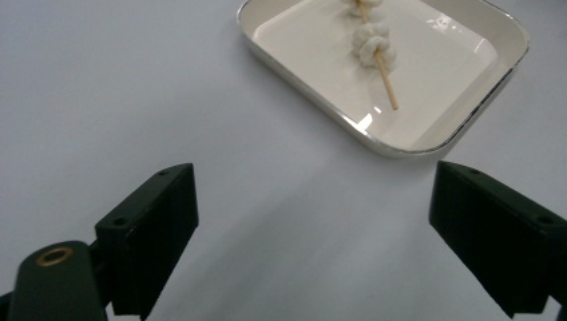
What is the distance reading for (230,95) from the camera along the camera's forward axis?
0.577ft

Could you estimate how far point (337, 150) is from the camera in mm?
162

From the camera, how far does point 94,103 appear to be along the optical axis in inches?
6.62

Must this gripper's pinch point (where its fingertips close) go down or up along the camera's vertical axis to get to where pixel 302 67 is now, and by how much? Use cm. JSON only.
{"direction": "up", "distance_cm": 6.7}

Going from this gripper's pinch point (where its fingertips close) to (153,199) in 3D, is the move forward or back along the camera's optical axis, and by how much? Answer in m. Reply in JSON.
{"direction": "back", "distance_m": 0.041}

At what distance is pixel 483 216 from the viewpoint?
0.075 m

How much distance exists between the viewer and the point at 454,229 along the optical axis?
3.39 inches

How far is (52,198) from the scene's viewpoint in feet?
0.463

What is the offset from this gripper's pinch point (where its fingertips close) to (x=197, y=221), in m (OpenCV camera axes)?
(-0.039, 0.013, -0.014)

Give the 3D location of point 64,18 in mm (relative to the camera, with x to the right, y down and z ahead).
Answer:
(-152, -99, 200)

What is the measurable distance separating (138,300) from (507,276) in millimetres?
86

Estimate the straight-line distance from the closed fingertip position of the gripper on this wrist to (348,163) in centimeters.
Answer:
5.2

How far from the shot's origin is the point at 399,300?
0.128 metres

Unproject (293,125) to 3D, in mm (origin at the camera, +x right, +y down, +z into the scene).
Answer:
(6, -21, 168)

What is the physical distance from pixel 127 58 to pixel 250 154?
107 millimetres

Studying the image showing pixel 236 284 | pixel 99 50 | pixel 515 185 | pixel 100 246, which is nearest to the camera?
pixel 100 246

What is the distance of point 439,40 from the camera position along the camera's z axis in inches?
8.06

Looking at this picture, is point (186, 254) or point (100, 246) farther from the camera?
point (186, 254)

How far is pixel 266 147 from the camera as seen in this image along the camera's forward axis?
16.0 cm

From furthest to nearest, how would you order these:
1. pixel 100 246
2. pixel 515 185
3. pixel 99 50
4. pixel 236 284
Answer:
pixel 99 50
pixel 515 185
pixel 236 284
pixel 100 246

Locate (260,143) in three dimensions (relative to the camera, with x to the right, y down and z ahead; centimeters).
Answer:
(-1.3, -0.9, 16.1)

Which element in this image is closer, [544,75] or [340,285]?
[340,285]

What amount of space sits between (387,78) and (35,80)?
21.4cm

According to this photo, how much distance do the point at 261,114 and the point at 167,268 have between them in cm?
10.9

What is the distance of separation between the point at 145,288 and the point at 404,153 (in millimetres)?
124

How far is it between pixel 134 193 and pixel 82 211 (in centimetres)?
8.8

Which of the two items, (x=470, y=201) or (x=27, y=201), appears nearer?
(x=470, y=201)
